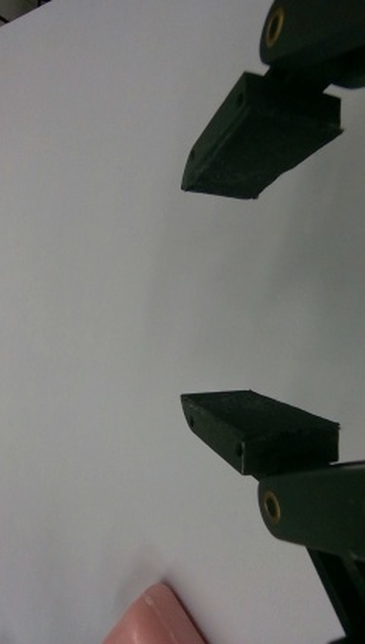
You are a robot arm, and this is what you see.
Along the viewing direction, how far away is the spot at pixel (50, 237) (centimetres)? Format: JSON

{"value_cm": 23.7}

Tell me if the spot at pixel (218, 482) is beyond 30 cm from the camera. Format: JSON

{"value": false}

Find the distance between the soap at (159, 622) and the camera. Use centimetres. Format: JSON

{"value_cm": 15.3}

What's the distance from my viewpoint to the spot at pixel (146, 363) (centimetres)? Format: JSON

{"value_cm": 17.9}

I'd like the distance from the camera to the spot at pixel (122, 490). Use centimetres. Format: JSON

{"value_cm": 19.4}

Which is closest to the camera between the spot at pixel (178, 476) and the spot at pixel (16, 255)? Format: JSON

{"value": "spot at pixel (178, 476)"}

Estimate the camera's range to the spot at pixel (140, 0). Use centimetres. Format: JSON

{"value_cm": 17.6}

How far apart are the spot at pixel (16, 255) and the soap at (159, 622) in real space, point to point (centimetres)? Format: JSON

{"value_cm": 26.0}

